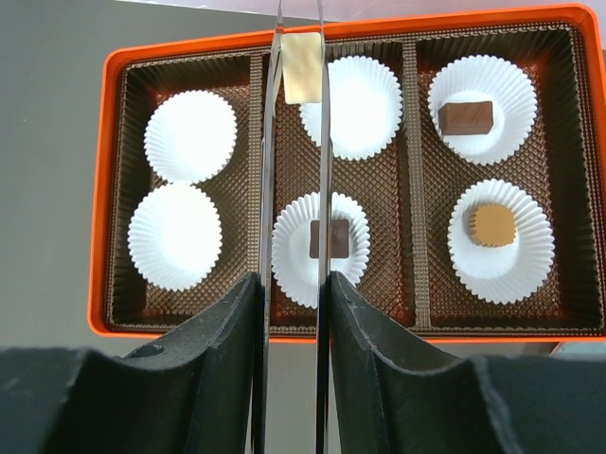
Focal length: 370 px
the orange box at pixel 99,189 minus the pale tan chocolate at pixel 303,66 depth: 0.103 m
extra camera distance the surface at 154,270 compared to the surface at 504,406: 0.230 m
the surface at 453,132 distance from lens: 0.261 m
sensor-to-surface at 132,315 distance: 0.266 m
